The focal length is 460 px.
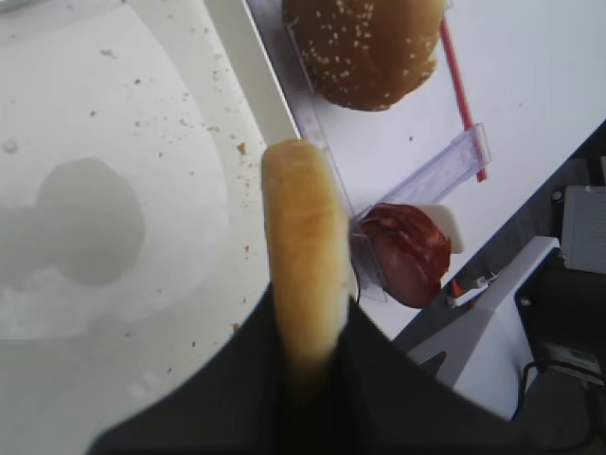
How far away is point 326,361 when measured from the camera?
0.303 ft

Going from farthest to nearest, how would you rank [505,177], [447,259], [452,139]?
1. [505,177]
2. [452,139]
3. [447,259]

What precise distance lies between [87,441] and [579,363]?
38.1 centimetres

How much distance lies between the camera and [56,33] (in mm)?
209

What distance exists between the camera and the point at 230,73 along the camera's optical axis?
0.855ft

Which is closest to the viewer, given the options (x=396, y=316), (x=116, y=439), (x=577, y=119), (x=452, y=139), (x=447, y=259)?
(x=116, y=439)

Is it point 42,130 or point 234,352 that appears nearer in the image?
point 234,352

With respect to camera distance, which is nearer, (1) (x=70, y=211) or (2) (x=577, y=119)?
(1) (x=70, y=211)

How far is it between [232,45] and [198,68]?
0.023m

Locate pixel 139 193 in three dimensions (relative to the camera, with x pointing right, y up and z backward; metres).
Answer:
(-0.083, 0.006, -0.234)

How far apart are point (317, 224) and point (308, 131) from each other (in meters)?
0.190

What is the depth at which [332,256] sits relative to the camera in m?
0.095

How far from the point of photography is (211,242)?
0.260 m

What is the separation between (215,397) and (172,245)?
0.189m

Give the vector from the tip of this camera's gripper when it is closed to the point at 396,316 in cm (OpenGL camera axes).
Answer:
(7.0, -5.7, -23.6)

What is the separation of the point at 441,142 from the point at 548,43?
0.190 meters

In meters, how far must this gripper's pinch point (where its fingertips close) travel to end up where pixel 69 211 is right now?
0.147

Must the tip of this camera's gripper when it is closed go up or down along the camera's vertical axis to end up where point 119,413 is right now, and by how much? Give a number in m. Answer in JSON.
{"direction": "down", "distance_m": 0.077}

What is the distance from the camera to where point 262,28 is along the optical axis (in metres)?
0.270

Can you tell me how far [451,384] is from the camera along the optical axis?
1.316ft

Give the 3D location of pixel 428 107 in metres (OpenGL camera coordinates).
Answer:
(0.097, 0.076, -0.362)

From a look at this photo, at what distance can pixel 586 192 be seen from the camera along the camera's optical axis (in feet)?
5.903

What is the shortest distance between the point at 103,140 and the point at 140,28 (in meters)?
0.059

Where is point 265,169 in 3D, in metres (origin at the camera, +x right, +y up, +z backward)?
(-0.009, 0.009, -0.111)

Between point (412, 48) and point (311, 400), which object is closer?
point (311, 400)

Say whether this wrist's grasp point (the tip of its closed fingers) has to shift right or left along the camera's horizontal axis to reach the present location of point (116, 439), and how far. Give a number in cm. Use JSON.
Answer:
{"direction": "left", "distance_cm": 2.3}

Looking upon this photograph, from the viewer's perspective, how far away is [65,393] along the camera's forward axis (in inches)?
8.67
